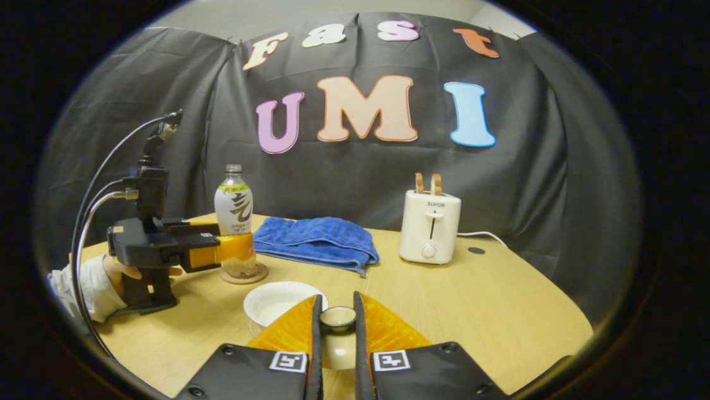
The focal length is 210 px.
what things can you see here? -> there's a toaster with bread in it, a blue towel, a bottle on a round coaster, a white bowl, a small container held in a gripper, another hand-held gripper, and colourful letters on a black cloth.
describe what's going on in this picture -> a gripper holds a small container over a wooden table while another hand-held gripper reaches for a bottle, with a towel, a bowl and a toaster nearby and a black cloth with colourful letters behind.
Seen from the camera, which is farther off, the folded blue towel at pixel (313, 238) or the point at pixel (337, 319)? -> The folded blue towel
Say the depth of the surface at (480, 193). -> About 60.1 cm
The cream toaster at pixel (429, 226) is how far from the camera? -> About 40.6 cm
